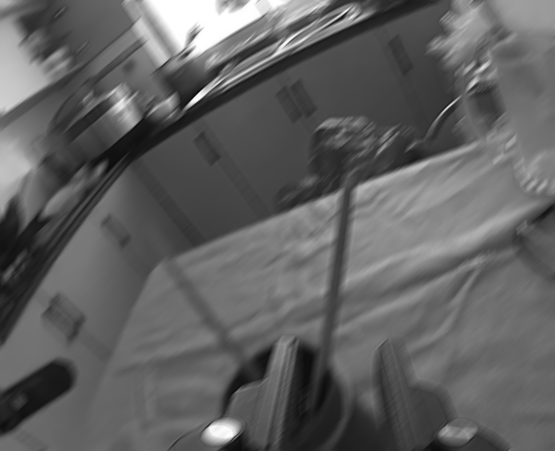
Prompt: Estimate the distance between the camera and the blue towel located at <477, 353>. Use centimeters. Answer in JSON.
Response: {"answer_cm": 28}

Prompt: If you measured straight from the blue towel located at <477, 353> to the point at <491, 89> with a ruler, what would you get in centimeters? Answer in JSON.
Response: {"answer_cm": 70}

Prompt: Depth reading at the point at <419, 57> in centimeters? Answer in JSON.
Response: {"answer_cm": 124}

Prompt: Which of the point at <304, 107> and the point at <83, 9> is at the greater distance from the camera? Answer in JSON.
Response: {"answer": "point at <83, 9>"}

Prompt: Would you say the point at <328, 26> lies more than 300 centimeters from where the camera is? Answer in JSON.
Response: {"answer": false}

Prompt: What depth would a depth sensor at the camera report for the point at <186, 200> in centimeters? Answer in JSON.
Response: {"answer_cm": 175}

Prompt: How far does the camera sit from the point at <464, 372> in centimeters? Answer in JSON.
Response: {"answer_cm": 28}

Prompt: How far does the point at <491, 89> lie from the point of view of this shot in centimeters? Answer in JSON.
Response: {"answer_cm": 77}

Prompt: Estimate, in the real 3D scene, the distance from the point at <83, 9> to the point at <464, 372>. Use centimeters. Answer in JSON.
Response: {"answer_cm": 227}

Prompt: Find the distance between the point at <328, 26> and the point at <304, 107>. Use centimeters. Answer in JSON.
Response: {"answer_cm": 31}

